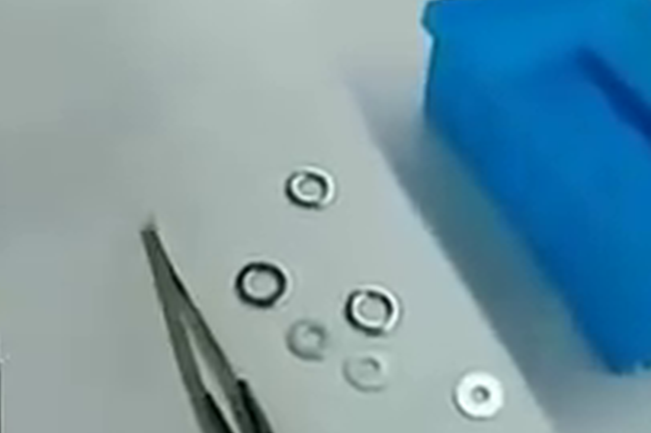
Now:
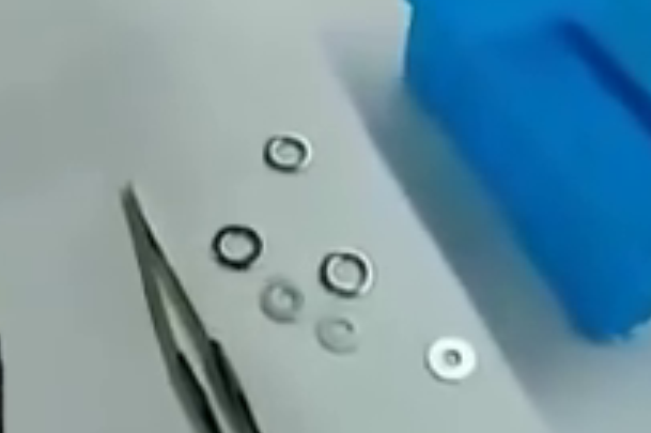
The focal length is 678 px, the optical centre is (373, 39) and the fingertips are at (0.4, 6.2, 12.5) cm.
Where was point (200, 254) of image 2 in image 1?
[224, 293]
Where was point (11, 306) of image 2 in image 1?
[26, 339]
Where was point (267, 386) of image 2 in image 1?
[295, 425]
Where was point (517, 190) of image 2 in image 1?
[540, 224]
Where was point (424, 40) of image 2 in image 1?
[445, 73]
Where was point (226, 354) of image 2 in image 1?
[253, 394]
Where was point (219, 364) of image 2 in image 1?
[247, 405]
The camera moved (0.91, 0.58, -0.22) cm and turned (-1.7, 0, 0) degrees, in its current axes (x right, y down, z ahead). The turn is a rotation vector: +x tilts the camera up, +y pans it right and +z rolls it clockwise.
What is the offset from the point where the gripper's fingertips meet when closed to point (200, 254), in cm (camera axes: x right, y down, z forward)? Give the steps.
In image 1: (224, 293)
Lens distortion: large, but it mostly cancels out here
With the camera's turn undone = (224, 293) rotated by (1.7, 0, 0) degrees = (226, 270)
Disparity in x = 226 − 200 = 26 px
Pixels from centre = 226 − 373 = -147 px
Depth = (focal length × move right − pixels from centre × move ahead) ÷ disparity = (678 × 0.91 − (-147) × (-0.22)) ÷ 26 = (616.98 − 32.34) ÷ 26 = 584.64 ÷ 26 = 22.5 cm
Right of the camera ≈ -6.1 cm
Down from the camera ≈ 7.6 cm
From the fingertips = (right, down, depth) − fingertips = (-6.1, 7.6, 22.5) − (0.4, 6.2, 12.5) = (-6.5, 1.4, 10.0) cm
Between the fingers? no
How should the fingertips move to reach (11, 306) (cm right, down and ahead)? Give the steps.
In image 1: (26, 339)
Lens distortion: too large to triangulate
Depth by eye ≈ 19.9 cm
Right of the camera ≈ -12.6 cm
Down from the camera ≈ 9.3 cm
From the fingertips = (right, down, depth) − fingertips = (-12.6, 9.3, 19.9) − (0.4, 6.2, 12.5) = (-13.0, 3.1, 7.4) cm
Between the fingers? no
